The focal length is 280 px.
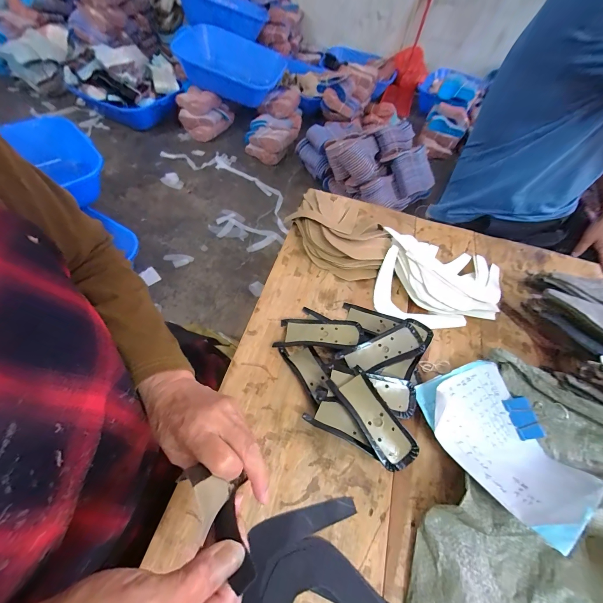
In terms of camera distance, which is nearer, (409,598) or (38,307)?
(38,307)

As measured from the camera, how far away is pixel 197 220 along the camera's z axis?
1.490 metres

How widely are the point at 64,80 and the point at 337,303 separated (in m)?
2.335

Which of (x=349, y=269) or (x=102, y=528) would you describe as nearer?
(x=102, y=528)

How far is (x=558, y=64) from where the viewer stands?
58.0 centimetres

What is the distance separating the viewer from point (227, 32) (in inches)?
72.03

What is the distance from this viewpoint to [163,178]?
1620 mm

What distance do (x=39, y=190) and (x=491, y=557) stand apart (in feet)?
1.843

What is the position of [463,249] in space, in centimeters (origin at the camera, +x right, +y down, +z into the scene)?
(31.9, -10.3, 55.4)

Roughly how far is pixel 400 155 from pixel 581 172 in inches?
40.89

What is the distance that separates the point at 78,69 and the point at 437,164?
2.397m

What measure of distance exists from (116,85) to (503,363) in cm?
219.5

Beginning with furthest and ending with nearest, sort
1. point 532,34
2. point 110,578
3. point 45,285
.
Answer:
1. point 532,34
2. point 45,285
3. point 110,578

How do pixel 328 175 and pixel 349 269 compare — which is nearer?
pixel 349 269

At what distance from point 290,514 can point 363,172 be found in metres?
1.524

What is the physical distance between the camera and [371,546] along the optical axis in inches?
11.77

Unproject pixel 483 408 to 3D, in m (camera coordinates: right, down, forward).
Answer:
(0.244, 0.144, 0.378)

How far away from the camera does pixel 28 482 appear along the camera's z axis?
0.153 m

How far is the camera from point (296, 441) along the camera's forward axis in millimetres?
344

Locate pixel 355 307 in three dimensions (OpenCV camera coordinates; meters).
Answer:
(0.086, 0.009, 0.449)

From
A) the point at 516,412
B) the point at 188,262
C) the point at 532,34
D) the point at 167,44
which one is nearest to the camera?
the point at 516,412

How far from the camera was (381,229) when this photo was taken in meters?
0.532

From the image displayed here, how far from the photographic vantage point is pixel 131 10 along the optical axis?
5.972 ft
